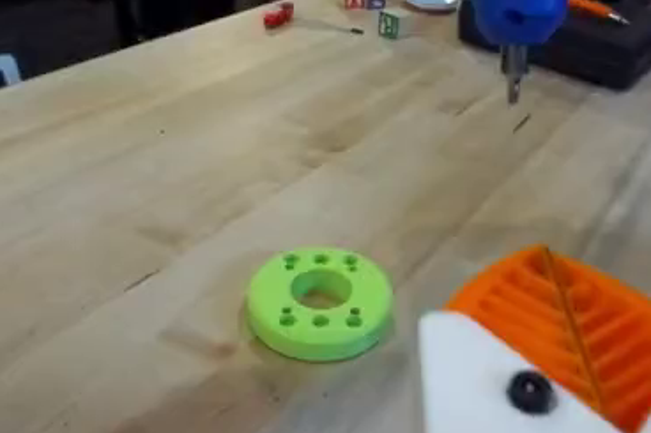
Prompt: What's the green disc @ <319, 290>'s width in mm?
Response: 87 millimeters

